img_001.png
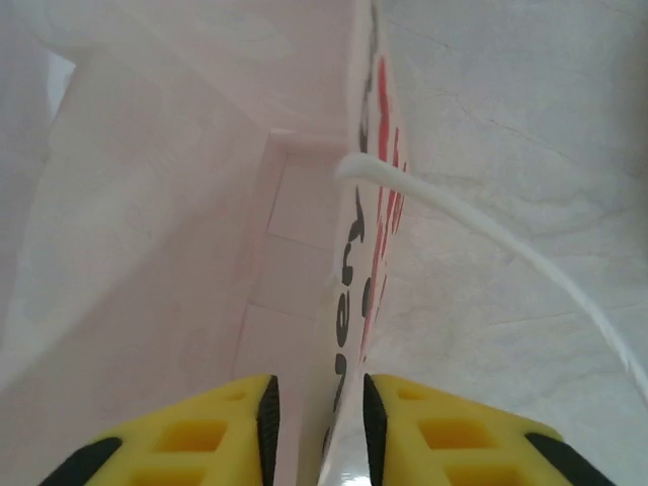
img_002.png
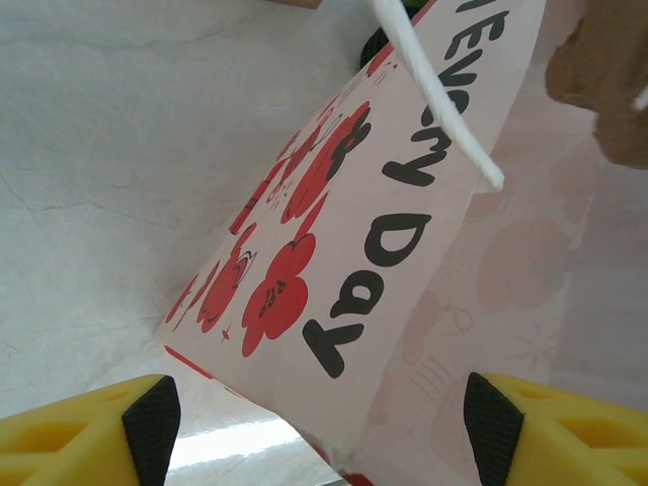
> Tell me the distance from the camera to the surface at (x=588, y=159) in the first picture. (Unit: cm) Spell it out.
thirty centimetres
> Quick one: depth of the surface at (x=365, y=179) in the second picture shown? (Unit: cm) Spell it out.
twelve centimetres
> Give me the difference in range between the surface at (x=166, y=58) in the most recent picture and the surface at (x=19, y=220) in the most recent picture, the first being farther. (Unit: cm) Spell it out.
six centimetres
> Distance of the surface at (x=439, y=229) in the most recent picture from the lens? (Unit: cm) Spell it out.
eight centimetres
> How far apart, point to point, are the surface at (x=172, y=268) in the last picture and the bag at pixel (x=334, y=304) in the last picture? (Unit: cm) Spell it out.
twenty-three centimetres
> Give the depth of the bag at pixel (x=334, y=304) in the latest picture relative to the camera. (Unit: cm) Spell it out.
nine centimetres
